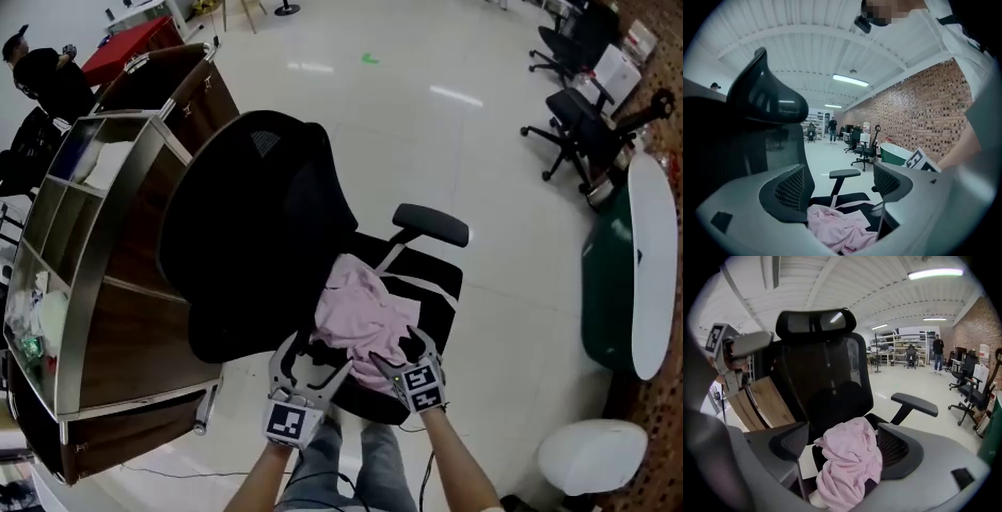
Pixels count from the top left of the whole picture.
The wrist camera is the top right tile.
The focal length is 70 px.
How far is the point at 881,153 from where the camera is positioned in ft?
4.999

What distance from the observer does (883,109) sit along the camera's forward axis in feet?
7.899

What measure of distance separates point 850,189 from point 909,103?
7.629 ft

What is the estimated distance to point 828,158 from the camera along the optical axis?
2337 millimetres

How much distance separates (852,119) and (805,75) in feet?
11.869

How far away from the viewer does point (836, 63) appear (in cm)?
189.4

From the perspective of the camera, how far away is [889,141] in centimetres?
194.0

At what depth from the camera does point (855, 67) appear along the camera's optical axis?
2.013 meters

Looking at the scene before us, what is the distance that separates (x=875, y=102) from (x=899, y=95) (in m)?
1.090

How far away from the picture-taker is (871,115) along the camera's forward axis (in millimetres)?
3022

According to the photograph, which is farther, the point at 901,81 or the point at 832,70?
the point at 832,70

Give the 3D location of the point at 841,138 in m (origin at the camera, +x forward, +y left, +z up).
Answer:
(5.932, 0.008, -1.006)

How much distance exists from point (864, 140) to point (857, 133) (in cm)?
59.2

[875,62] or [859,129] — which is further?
[859,129]

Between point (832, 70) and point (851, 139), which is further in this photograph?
point (851, 139)

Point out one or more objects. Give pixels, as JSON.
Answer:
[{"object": "garment", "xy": [837, 227]}]

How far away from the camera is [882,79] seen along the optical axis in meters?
2.377

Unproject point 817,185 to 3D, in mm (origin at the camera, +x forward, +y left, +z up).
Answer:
(1088, 413, -1039)
